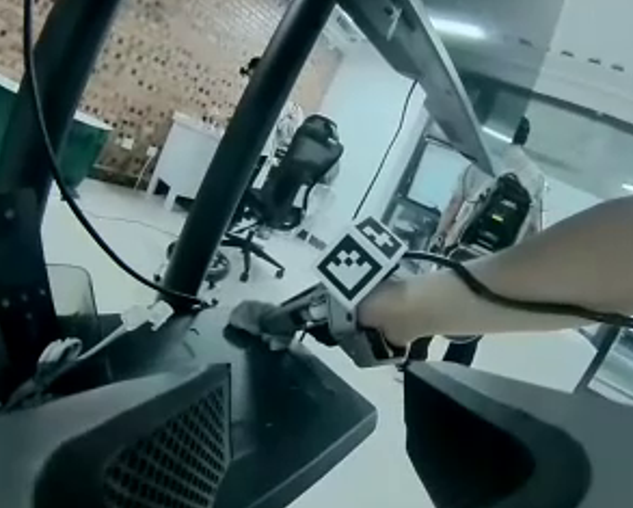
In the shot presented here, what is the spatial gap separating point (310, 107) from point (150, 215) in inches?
100.17

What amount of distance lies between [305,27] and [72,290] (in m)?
0.339

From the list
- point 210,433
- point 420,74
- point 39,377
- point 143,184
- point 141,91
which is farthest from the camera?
point 143,184

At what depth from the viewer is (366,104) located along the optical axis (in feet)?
12.085

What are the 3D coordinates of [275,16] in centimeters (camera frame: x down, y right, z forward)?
(-249.1, -44.6, 288.8)

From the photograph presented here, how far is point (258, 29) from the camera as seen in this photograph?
2839mm

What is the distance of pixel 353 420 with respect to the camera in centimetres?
35.4

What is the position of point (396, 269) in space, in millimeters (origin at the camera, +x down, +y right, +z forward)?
(17, 86, 346)

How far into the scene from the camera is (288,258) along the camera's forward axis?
10.019 ft

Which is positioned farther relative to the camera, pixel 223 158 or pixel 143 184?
pixel 143 184

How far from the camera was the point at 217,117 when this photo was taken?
310.2cm

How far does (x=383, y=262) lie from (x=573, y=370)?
267.6 centimetres

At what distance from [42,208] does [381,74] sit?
4108 millimetres

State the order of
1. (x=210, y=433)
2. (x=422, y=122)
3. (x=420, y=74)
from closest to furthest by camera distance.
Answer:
(x=210, y=433) < (x=420, y=74) < (x=422, y=122)

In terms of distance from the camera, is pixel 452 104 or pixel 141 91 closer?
pixel 452 104

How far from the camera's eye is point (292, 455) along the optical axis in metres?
0.275

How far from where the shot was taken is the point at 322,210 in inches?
157.15

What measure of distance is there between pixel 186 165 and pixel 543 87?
3676 millimetres

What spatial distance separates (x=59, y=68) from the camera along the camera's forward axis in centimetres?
18.1

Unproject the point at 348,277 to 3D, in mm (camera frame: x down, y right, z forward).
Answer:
(25, 33, 337)

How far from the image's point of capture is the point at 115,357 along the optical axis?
26.9 centimetres

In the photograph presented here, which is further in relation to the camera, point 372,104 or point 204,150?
point 372,104

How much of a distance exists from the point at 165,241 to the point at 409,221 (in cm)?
271.2
